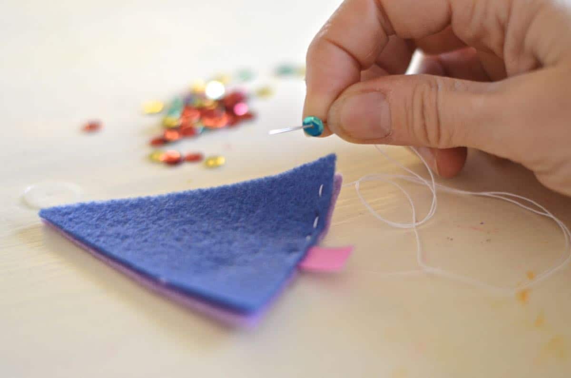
**closer to camera: the sequin pile @ (x=199, y=117) or the blue felt triangle @ (x=213, y=235)?**
The blue felt triangle.

**Tell me the actual length of the blue felt triangle @ (x=213, y=235). I need it in centimeters.**
Roughly 7.7 cm.

